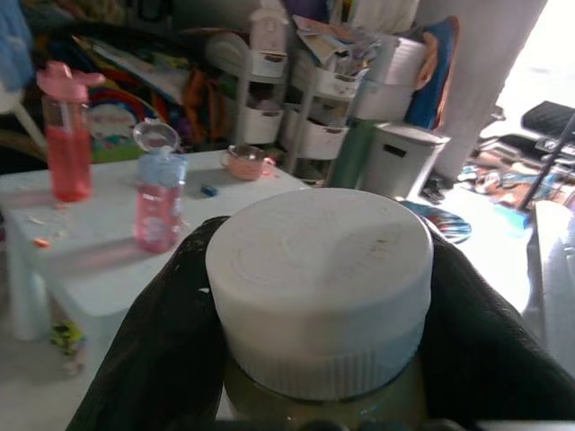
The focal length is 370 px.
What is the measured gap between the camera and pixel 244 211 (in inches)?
2.87

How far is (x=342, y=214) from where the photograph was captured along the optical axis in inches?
2.74

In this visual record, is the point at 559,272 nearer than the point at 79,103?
Yes

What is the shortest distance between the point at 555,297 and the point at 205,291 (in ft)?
1.37

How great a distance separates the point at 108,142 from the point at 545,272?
1202 mm

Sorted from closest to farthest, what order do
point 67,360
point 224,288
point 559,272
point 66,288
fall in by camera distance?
1. point 224,288
2. point 559,272
3. point 66,288
4. point 67,360

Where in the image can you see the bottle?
[319,297]

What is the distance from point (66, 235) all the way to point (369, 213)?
74.3 centimetres

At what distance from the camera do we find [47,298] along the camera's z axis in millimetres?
938

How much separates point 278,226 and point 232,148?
1.04m

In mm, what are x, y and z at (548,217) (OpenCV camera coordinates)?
(425, 8, 605)

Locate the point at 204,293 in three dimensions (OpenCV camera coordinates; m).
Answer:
(-0.016, 0.014, 0.066)

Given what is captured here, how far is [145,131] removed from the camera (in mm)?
668

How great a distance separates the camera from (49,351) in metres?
0.95

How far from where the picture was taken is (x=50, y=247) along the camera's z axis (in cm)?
64.0

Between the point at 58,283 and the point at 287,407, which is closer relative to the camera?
the point at 287,407

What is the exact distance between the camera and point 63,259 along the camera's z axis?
623 mm

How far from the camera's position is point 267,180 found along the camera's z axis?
3.577 feet
